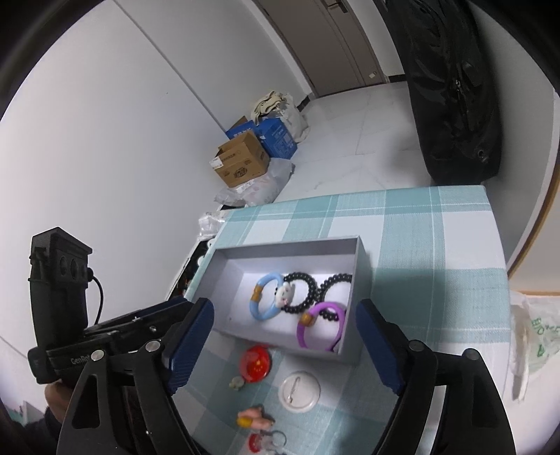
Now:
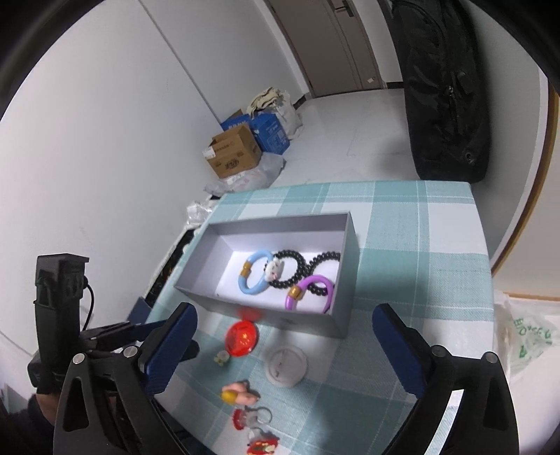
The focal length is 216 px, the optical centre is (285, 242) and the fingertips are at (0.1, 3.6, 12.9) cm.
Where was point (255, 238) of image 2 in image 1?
[264, 261]
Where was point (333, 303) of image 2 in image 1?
[345, 330]
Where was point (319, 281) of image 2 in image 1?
[330, 307]
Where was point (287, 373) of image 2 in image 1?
[300, 399]
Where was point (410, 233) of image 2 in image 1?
[425, 249]
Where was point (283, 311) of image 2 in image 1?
[295, 338]
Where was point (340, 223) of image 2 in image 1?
[349, 247]
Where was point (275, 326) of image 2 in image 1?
[288, 352]
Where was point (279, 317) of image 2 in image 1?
[291, 343]
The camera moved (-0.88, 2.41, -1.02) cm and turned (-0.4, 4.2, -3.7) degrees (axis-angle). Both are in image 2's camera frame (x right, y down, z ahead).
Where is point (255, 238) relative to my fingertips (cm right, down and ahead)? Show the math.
In image 1: (264, 261)
Lens distortion: small
Without the rotation = (264, 261) rotated by (0.4, -4.2, 3.7) degrees = (247, 258)
Shift in y = 258 − 238 = 20 px
Pixels from centre = 258 − 242 = 16 px
Depth = (focal length × move down − pixels from centre × move ahead) / shift = (216 × 2.41 − 16 × (-1.02)) / 20 = (520.56 − (-16.32)) / 20 = 536.88 / 20 = 26.8 cm
Right of the camera = (x − centre x) × depth / focal length = (255 − 285) × 26.8 / 216 = -3.7 cm
Down from the camera = (y − centre y) × depth / focal length = (238 − 242) × 26.8 / 216 = -0.5 cm
Offset = (right, down, depth) − fingertips = (-3.7, -0.5, 26.8) − (0.1, 3.6, 12.9) = (-3.8, -4.1, 13.9) cm
Between the fingers? no
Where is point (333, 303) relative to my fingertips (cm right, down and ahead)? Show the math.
In image 1: (345, 330)
Lens distortion: too large to triangulate
Estimated depth ≈ 13.7 cm
Right of the camera = (x − centre x) × depth / focal length = (333 − 285) × 13.7 / 216 = 3.0 cm
Down from the camera = (y − centre y) × depth / focal length = (303 − 242) × 13.7 / 216 = 3.9 cm
Offset = (right, down, depth) − fingertips = (3.0, 3.9, 13.7) − (0.1, 3.6, 12.9) = (2.9, 0.3, 0.8) cm
Between the fingers? maybe
